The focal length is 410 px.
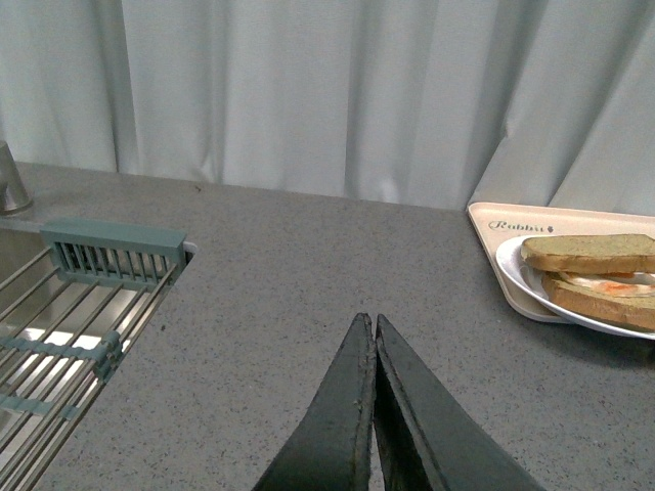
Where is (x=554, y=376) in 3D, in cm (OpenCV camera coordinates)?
(21.6, 12.0, 38.7)

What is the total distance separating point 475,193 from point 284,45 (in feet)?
1.20

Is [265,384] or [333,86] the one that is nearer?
[265,384]

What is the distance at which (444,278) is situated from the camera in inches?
20.21

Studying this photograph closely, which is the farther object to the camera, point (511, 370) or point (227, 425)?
point (511, 370)

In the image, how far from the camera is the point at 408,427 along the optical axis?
0.07 m

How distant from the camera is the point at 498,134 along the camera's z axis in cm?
60.3

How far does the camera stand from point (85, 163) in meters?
0.72

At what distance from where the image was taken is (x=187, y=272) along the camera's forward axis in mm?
494

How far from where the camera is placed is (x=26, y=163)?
0.74 m

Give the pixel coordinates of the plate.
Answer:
(516,276)

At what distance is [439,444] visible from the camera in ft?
0.20

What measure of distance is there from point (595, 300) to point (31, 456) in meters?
0.54

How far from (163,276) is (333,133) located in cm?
32.9

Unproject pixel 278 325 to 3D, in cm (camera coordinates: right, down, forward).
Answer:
(-5.0, 7.7, 42.6)

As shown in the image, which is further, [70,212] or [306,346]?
[70,212]

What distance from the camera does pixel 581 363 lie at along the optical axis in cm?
40.3

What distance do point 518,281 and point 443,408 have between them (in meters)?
0.47
